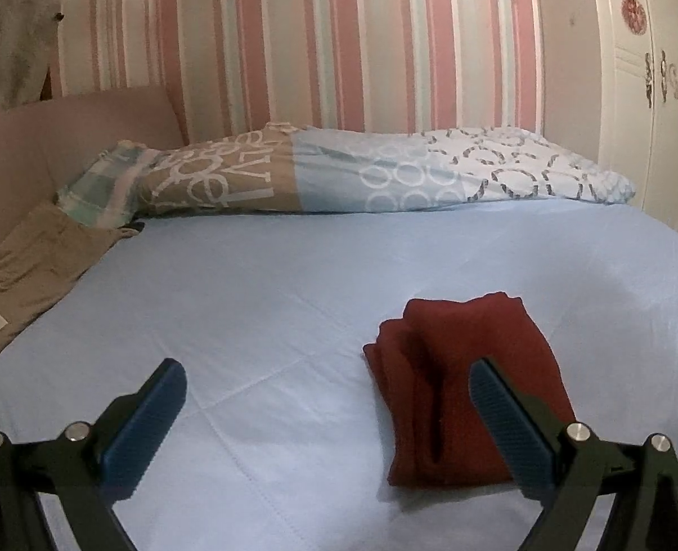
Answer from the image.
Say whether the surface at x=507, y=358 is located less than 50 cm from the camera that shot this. yes
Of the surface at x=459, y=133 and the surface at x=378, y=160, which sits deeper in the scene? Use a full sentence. Between the surface at x=459, y=133 and the surface at x=378, y=160, the greater distance from the camera belongs to the surface at x=459, y=133.
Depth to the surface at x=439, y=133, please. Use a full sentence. The surface at x=439, y=133 sits 154.4 cm from the camera.
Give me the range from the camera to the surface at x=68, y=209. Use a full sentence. In this image, the depth of the surface at x=68, y=209 is roughly 90.0 cm.
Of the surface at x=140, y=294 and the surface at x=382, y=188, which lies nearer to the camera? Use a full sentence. Out of the surface at x=140, y=294 and the surface at x=382, y=188, closest to the camera is the surface at x=140, y=294.
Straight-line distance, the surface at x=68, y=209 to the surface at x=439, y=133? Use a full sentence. The real-world distance between the surface at x=68, y=209 and the surface at x=439, y=133 is approximately 163.2 cm.
